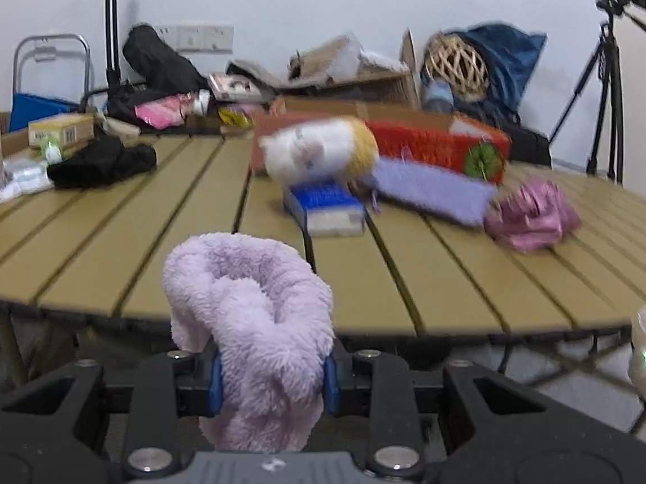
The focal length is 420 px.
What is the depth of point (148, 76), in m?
1.108
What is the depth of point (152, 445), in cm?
6.4
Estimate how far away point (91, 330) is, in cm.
22.9
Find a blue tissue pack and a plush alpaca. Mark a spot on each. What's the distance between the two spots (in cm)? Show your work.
Blue tissue pack: pixel (324, 207), depth ≈ 34.6 cm
Plush alpaca: pixel (318, 152), depth ≈ 34.9 cm
Gap across the image ≈ 4.7 cm
Depth gap = 34.9 − 34.6 = 0.3 cm
Total distance = √(gap across the image² + depth gap²) = √(4.7² + 0.3²) = 4.7 cm
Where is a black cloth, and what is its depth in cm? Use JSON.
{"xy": [104, 162], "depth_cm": 43.8}
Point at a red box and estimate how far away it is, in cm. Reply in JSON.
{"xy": [437, 143], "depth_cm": 51.6}
